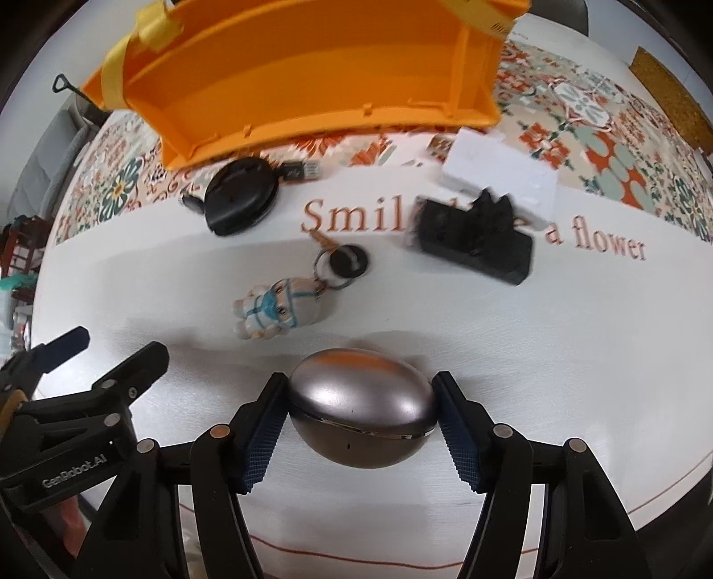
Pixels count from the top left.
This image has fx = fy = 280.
black block-like gadget in view: yep
figurine keychain pixel: [279, 307]
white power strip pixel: not in this picture
pixel of the white box: [499, 172]
tabletop position in the image: [557, 356]
